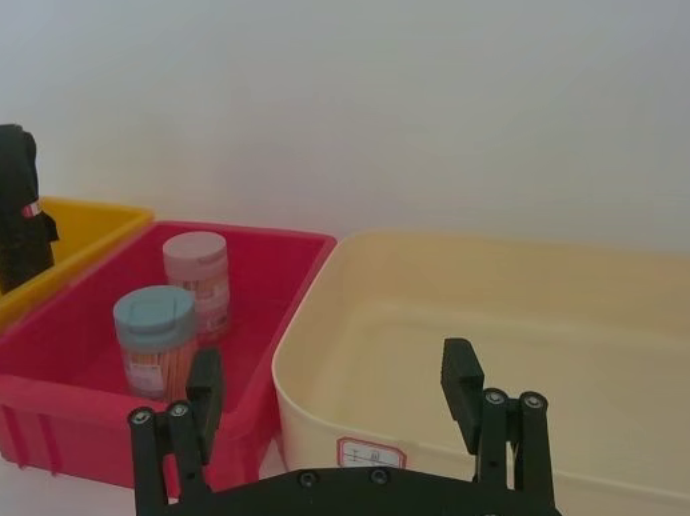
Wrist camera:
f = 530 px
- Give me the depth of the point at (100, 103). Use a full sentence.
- The camera is separated from the point at (100, 103) by 54.4 cm.
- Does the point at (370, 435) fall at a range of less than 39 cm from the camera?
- Yes.
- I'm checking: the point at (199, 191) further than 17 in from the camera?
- Yes.
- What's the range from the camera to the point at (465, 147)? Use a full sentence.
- The point at (465, 147) is at a depth of 44.9 cm.
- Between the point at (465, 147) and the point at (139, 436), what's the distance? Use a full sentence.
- The 3D distance between the point at (465, 147) and the point at (139, 436) comes to 37.7 cm.
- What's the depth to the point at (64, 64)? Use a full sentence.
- The point at (64, 64) appears at a camera distance of 53.4 cm.
